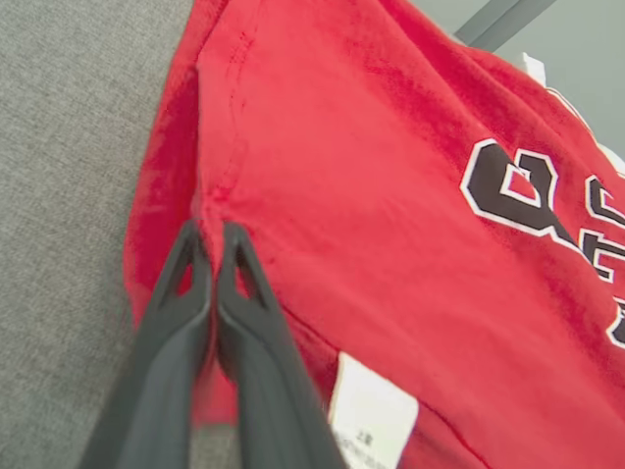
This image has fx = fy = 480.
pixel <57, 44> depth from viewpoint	5.5 inches
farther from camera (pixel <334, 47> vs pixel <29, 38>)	Pixel <334, 47>
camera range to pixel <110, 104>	5.6 inches
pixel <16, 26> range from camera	5.3 inches
